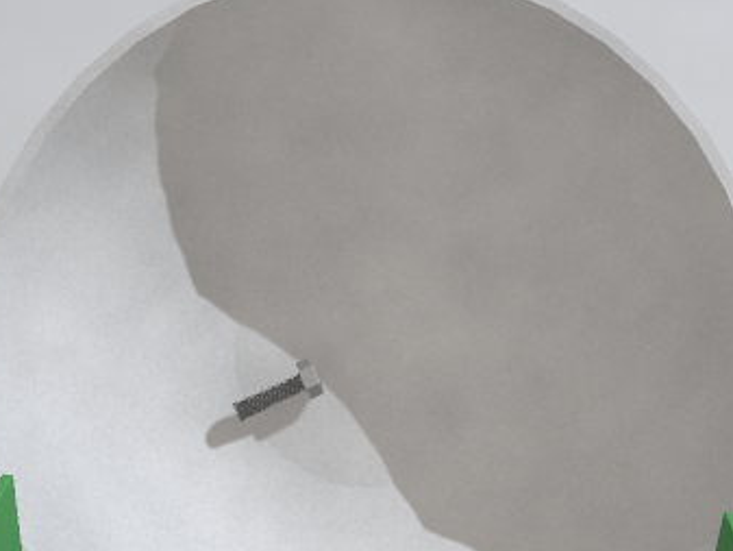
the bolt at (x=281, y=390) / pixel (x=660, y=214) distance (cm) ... 9.4
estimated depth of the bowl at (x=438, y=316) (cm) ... 23.9
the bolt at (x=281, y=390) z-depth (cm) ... 22.9
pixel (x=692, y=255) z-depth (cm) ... 21.2
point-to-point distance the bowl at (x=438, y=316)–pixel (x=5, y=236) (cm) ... 10.0
